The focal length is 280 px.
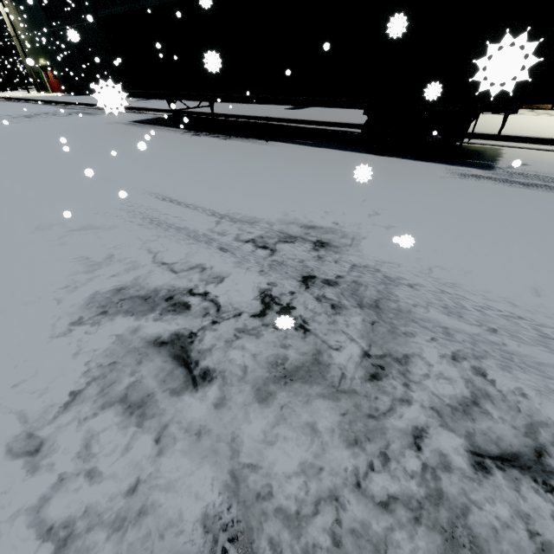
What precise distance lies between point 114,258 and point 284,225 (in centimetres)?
239

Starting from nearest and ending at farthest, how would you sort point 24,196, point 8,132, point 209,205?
point 209,205, point 24,196, point 8,132

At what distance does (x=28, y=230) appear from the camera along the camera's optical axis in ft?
14.0

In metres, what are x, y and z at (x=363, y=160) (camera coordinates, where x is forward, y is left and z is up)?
(7.27, -2.26, 3.05)

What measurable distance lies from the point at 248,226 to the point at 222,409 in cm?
288

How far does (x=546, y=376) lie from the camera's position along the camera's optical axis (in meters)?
2.14

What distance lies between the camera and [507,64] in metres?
1.04

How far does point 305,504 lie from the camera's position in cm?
153

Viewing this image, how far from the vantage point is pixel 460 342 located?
2.42 meters

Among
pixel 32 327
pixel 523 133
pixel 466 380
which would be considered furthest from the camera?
pixel 523 133

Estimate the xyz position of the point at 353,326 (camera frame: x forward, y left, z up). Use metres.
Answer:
(2.59, -0.72, -0.46)

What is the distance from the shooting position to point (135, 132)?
36.6 feet

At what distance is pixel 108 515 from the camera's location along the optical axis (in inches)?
59.4

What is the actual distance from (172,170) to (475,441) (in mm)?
7345

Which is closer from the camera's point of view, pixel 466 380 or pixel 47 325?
pixel 466 380

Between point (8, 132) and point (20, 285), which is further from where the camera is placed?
point (8, 132)

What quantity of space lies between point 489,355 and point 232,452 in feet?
7.11

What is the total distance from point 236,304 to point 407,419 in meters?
1.76

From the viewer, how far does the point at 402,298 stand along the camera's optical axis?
2.89 m

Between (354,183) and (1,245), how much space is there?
605cm

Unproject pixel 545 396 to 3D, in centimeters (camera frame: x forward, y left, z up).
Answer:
(200, -194, -86)

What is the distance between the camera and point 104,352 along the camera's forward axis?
7.80 feet

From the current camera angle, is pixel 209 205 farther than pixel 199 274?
Yes
